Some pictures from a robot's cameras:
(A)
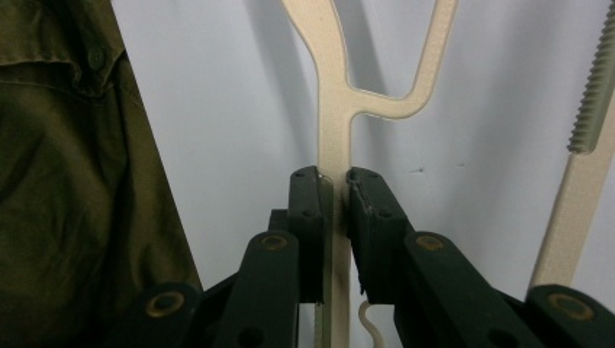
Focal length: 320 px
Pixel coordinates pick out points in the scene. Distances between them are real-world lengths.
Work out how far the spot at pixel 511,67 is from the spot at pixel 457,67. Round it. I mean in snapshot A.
2cm.
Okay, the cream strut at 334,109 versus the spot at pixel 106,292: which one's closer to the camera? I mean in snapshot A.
The cream strut at 334,109.
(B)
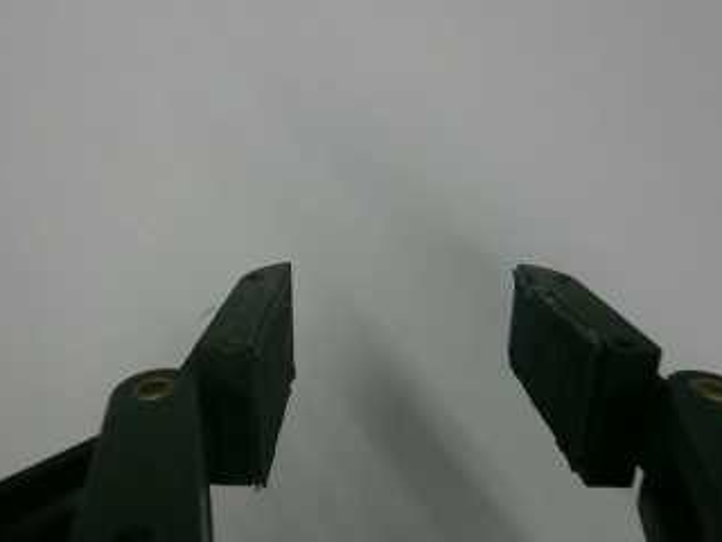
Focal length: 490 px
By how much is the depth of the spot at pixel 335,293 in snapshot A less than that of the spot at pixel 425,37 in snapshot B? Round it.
9cm.
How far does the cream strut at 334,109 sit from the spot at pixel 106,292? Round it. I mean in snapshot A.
22cm.
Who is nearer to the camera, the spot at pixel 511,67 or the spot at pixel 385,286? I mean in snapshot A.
The spot at pixel 385,286.
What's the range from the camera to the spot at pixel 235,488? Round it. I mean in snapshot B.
13cm.
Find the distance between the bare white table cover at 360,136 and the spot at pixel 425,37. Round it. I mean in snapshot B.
5cm.
